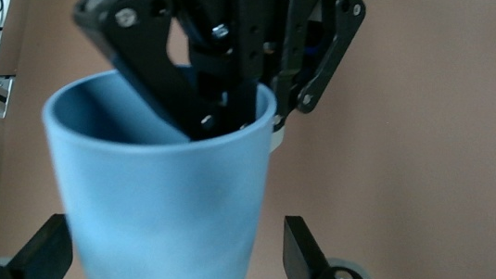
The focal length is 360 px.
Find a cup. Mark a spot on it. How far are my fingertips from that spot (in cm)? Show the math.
Where the fingertips would meet: at (179, 222), depth ≈ 16.4 cm
Cup: at (163, 207), depth ≈ 11.3 cm
Forward = object depth - fingertip depth = 11.3 - 16.4 = -5.1 cm
Right of the fingertips ≈ -0.2 cm
Down from the fingertips ≈ -2.4 cm
Distance = sqrt(forward^2 + right^2 + down^2) = sqrt((-5.1)^2 + (-0.2)^2 + (-2.4)^2) = 5.6 cm
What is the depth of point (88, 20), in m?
0.115
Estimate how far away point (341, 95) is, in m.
0.532
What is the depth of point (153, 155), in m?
0.105
